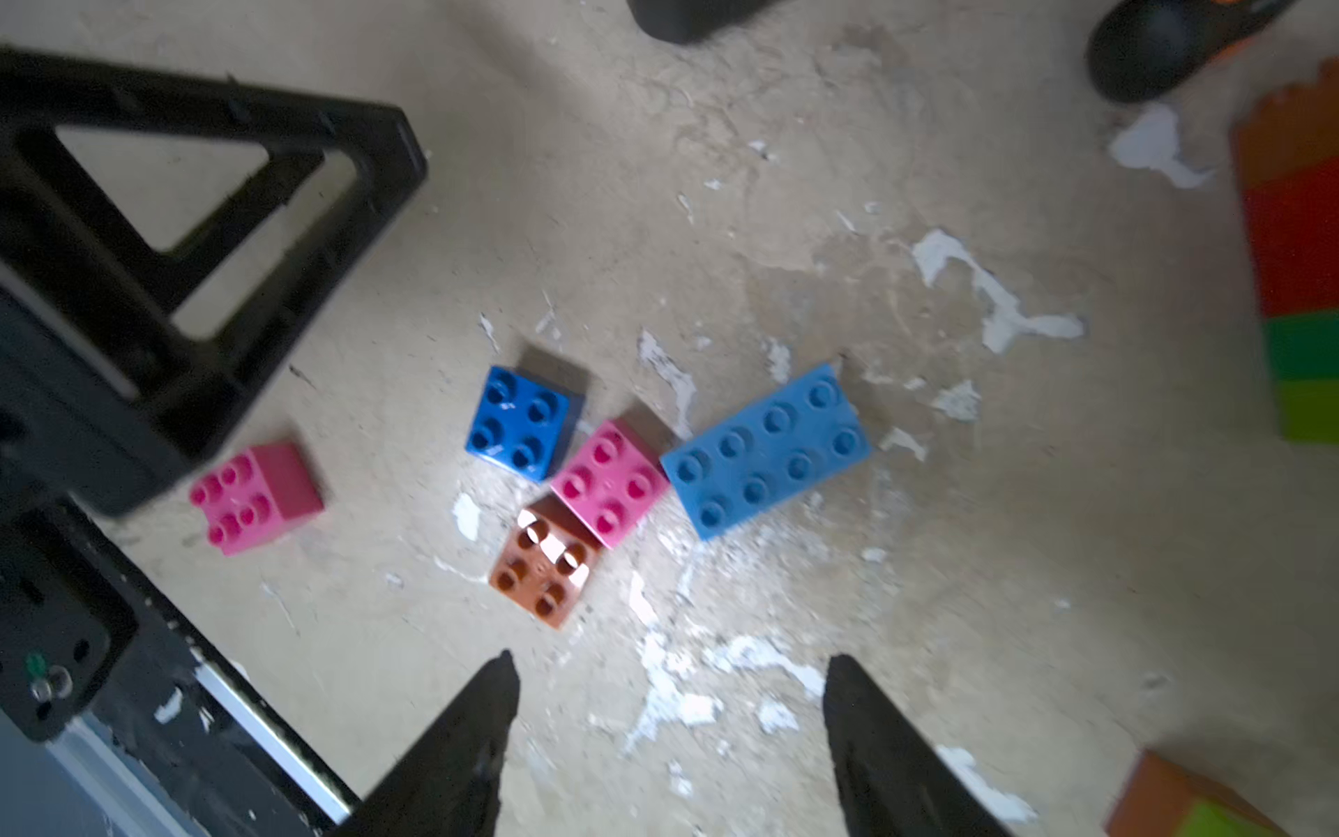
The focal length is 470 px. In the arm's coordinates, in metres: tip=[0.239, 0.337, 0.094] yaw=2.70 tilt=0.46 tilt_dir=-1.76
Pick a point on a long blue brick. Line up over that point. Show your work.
Long blue brick: pixel (769, 449)
Where the gripper would land: (697, 554)
Offset right in the image ≈ 0.025 m
Offset up in the image ≈ 0.040 m
Image right, in the arm's axes = (cos(yaw), sin(yaw)) = (cos(2.70), sin(2.70)) = (-0.904, 0.427)
Image up, in the arm's axes = (-sin(yaw), cos(yaw)) = (-0.427, -0.904)
Move = offset right × image right + offset up × image up = 0.025 × (-0.904, 0.427) + 0.040 × (-0.427, -0.904) = (-0.040, -0.025) m
New position = tip + move = (0.239, 0.337) + (-0.040, -0.025) = (0.199, 0.312) m
Distance to move = √((-0.040)² + (-0.025)²) = 0.047 m
Lined up before moving (within 0.02 m)? 0.047 ≥ 0.02, so no
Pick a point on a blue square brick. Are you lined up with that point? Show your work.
Blue square brick: pixel (519, 425)
Where the gripper would land: (697, 554)
Offset right in the image ≈ -0.063 m
Offset up in the image ≈ 0.047 m
Image right, in the arm's axes = (cos(yaw), sin(yaw)) = (cos(2.70), sin(2.70)) = (-0.904, 0.427)
Image up, in the arm's axes = (-sin(yaw), cos(yaw)) = (-0.427, -0.904)
Move = offset right × image right + offset up × image up = -0.063 × (-0.904, 0.427) + 0.047 × (-0.427, -0.904) = (0.037, -0.069) m
New position = tip + move = (0.239, 0.337) + (0.037, -0.069) = (0.276, 0.268) m
Distance to move = √(0.037² + (-0.069)²) = 0.078 m
Lined up (within 0.02 m)? 0.078 ≥ 0.02, so no
